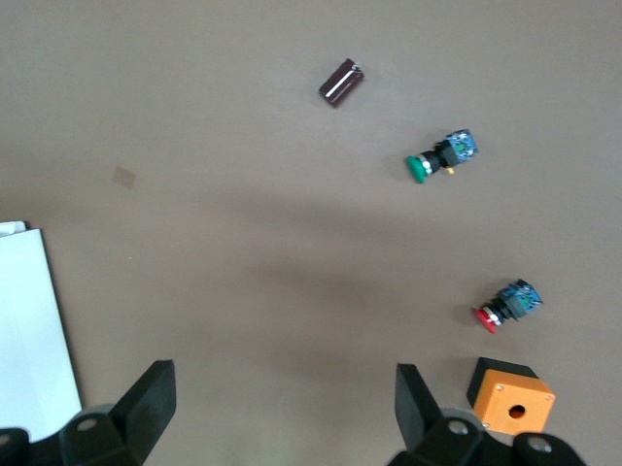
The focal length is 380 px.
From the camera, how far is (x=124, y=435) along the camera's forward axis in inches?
4.45

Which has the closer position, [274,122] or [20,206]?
[274,122]

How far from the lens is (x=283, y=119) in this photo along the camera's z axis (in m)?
0.485

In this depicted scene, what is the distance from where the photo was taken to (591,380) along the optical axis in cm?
53.5

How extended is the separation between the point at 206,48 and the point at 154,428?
1.520ft

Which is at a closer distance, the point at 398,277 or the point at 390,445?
the point at 398,277

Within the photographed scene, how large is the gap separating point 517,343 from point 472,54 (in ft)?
1.291

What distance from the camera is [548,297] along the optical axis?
1.682ft

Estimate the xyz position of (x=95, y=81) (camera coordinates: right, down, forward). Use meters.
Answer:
(-0.287, -0.203, 0.491)

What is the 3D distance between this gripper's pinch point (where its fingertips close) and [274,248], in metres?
0.366

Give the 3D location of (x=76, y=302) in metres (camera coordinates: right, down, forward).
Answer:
(-0.362, 0.104, 0.568)

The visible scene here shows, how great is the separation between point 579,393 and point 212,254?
56.8cm

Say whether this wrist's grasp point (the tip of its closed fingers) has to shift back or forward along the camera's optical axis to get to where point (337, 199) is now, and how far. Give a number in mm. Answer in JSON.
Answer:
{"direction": "forward", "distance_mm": 339}

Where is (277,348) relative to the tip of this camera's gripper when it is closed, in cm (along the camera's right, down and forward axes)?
(-4.3, 11.0, 39.7)

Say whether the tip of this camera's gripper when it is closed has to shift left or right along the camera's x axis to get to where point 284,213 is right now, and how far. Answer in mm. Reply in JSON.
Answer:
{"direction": "left", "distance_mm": 29}

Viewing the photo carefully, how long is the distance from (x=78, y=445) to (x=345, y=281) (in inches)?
17.45

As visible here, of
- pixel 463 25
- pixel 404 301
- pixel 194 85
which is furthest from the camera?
pixel 404 301

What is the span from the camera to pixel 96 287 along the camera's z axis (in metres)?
0.560

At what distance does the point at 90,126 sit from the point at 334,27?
348 mm

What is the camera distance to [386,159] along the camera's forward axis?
487 mm

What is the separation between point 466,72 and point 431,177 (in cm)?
13.2

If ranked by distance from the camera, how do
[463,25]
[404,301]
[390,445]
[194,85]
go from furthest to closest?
[390,445] → [404,301] → [194,85] → [463,25]

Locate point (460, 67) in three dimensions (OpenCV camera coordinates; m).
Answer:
(0.179, -0.204, 0.455)

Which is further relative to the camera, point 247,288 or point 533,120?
point 247,288

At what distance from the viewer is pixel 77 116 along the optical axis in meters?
0.504

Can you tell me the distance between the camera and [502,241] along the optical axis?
499 mm

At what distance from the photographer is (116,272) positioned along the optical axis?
55.2cm
